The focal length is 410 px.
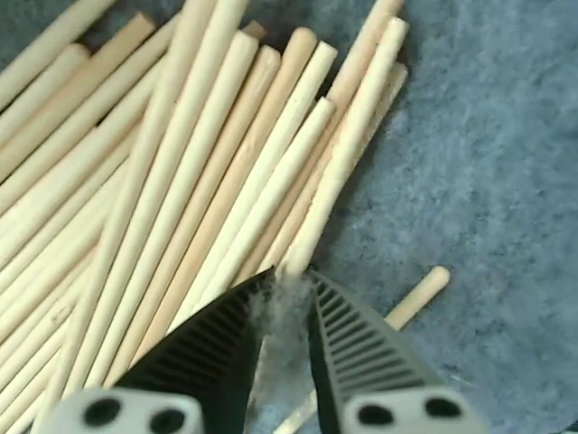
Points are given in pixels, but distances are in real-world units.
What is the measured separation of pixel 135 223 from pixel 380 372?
7.5cm

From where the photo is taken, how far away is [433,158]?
0.365 ft

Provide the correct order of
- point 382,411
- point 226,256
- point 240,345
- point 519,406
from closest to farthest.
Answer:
point 382,411, point 240,345, point 226,256, point 519,406

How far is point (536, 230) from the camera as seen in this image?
11.8 centimetres

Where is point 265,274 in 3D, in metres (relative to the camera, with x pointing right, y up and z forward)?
(-0.007, -0.017, 0.121)

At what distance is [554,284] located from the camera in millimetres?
125

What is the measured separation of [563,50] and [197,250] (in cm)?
10.8

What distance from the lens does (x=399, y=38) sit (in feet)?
0.312

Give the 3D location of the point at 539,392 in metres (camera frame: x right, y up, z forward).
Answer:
(0.087, -0.061, 0.141)

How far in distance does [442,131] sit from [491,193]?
0.077 ft

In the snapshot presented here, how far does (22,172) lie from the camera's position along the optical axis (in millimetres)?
117

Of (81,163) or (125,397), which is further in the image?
(81,163)

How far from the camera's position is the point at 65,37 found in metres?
0.100

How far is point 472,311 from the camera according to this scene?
0.130 meters

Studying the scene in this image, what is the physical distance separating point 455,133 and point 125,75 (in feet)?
0.282

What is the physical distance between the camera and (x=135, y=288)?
0.410 feet

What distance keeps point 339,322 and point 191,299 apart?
0.050 m

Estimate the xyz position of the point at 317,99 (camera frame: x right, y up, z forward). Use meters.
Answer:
(0.007, 0.029, 0.103)

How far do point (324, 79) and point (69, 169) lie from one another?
0.075 m

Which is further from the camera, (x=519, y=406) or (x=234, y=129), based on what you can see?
(x=519, y=406)

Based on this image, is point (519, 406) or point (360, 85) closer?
point (360, 85)

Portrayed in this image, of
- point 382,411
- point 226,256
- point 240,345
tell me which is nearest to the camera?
point 382,411

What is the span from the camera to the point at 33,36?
10.5cm
